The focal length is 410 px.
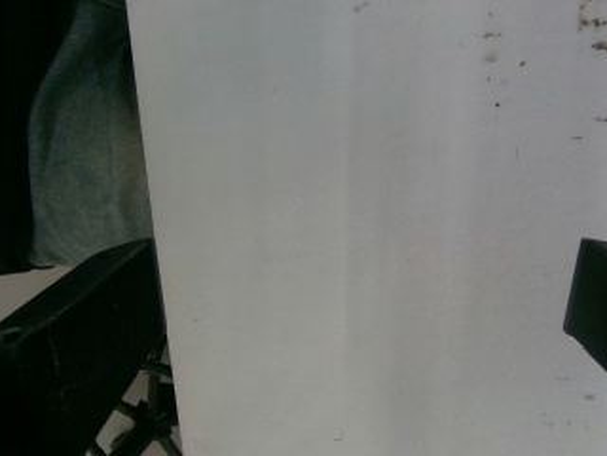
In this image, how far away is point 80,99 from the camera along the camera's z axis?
32.1cm

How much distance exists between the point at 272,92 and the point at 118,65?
18.1 cm

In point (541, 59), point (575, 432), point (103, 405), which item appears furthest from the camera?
point (575, 432)

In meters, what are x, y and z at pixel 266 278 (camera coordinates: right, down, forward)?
(-0.020, 0.028, 0.230)

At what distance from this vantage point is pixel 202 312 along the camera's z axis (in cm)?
24.0

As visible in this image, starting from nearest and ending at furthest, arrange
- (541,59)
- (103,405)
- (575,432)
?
(103,405), (541,59), (575,432)

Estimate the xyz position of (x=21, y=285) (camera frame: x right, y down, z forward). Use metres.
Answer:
(-0.649, 0.134, 0.983)

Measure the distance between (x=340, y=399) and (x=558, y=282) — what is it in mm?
133

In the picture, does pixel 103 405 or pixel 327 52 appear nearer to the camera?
pixel 103 405

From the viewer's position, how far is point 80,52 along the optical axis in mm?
321

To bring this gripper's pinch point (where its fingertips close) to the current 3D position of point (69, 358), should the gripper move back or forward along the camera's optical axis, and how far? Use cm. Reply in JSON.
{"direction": "back", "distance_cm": 4.6}

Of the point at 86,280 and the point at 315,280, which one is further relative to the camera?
the point at 315,280

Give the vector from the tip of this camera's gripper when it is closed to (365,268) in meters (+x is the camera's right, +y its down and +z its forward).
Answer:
(0.018, 0.015, 0.107)

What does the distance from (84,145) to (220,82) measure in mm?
161

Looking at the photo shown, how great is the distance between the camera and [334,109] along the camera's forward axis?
0.208 m

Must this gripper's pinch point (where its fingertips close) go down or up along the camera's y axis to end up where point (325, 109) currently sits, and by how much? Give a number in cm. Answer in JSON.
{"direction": "up", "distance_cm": 6.7}

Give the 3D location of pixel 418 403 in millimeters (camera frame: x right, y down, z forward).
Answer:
(64, 98, 226)

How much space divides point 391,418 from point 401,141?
154mm

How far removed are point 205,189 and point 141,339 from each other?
5.89 inches

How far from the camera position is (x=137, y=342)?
0.277 feet

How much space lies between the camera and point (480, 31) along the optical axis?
19.0 centimetres

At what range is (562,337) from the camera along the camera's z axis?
0.207 meters

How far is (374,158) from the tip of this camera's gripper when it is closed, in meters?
0.108

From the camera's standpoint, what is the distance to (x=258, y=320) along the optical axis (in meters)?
0.235

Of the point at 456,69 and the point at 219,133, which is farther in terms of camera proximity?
the point at 219,133

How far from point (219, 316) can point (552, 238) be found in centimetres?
18.3

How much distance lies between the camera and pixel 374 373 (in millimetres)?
228
